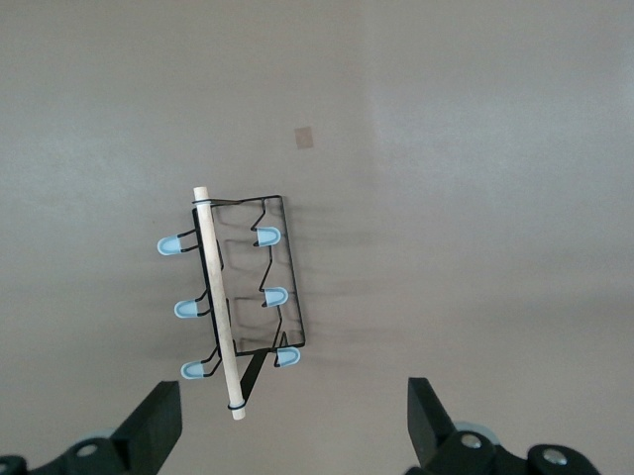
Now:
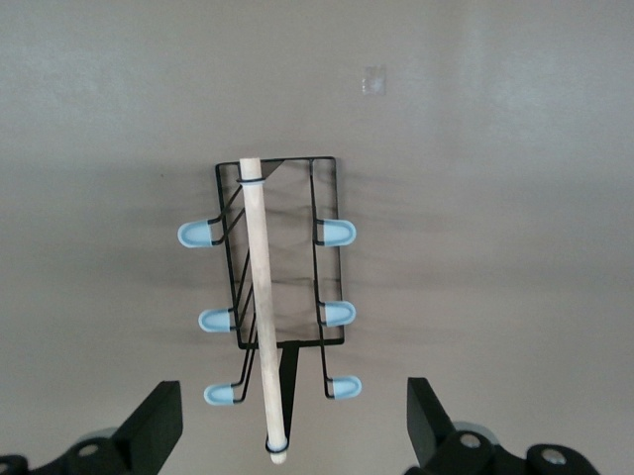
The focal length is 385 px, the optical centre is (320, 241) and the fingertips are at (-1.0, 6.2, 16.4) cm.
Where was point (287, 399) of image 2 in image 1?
[250, 380]
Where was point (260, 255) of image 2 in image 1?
[210, 251]
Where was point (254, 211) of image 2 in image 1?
[204, 221]
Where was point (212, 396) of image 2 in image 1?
[187, 372]
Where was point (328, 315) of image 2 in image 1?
[267, 297]
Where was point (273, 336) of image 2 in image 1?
[226, 312]
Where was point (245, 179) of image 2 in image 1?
[196, 200]
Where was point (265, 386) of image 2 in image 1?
[222, 352]
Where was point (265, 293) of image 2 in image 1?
[216, 278]
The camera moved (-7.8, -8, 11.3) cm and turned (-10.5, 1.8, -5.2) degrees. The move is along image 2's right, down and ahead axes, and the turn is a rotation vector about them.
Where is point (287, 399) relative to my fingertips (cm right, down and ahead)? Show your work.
Match in image 1: (250, 380)
Lens distortion: small
With the camera's turn undone = (250, 380) rotated by (10.5, -1.8, 5.2) degrees = (232, 298)
Shift in y = 298 − 399 = -101 px
Pixels from centre = 298 − 241 = 57 px
Depth = (focal length × move down − pixels from centre × move ahead) ÷ shift = (385 × (-8) − 57 × 11.3) ÷ (-101) = (-3080 − 644.1) ÷ (-101) = -3724.1 ÷ (-101) = 36.9 cm
Right of the camera = (x − centre x) × depth ÷ focal length = (287 − 320) × 36.9 ÷ 385 = -3.2 cm
Down from the camera = (y − centre y) × depth ÷ focal length = (399 − 241) × 36.9 ÷ 385 = 15.1 cm
Offset = (right, down, depth) − fingertips = (-3.2, 15.1, 36.9) − (-1.0, 6.2, 16.4) = (-2.2, 8.9, 20.5) cm
Between the fingers? no
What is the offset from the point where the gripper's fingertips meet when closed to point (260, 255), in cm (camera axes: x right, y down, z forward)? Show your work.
Match in image 1: (210, 251)
Lens distortion: small
With the camera's turn undone = (210, 251) rotated by (10.5, -1.8, 5.2) degrees = (198, 169)
Shift in y = 169 − 255 = -86 px
Pixels from centre = 169 − 241 = -72 px
Depth = (focal length × move down − pixels from centre × move ahead) ÷ shift = (385 × (-8) − (-72) × 11.3) ÷ (-86) = (-3080 − (-813.6)) ÷ (-86) = -2266.4 ÷ (-86) = 26.4 cm
Right of the camera = (x − centre x) × depth ÷ focal length = (260 − 320) × 26.4 ÷ 385 = -4.1 cm
Down from the camera = (y − centre y) × depth ÷ focal length = (255 − 241) × 26.4 ÷ 385 = 1.0 cm
Offset = (right, down, depth) − fingertips = (-4.1, 1.0, 26.4) − (-1.0, 6.2, 16.4) = (-3.1, -5.2, 10.0) cm
Between the fingers? no
